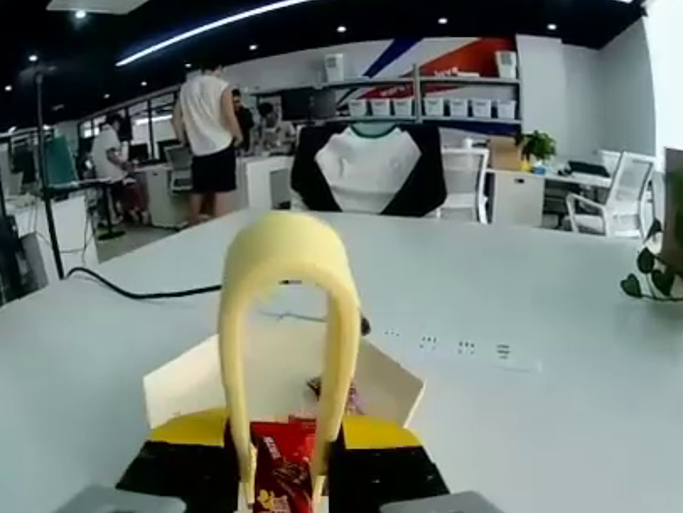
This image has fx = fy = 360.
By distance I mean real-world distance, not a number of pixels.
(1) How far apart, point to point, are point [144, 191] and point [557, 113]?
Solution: 536.8 centimeters
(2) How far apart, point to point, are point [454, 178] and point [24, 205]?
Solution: 264.0 centimeters
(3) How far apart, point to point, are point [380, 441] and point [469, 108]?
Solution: 477.2 centimeters
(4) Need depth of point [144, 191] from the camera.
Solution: 389.4 centimeters
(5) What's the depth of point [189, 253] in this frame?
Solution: 64.9 centimeters
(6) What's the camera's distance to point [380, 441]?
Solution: 8.4 centimeters
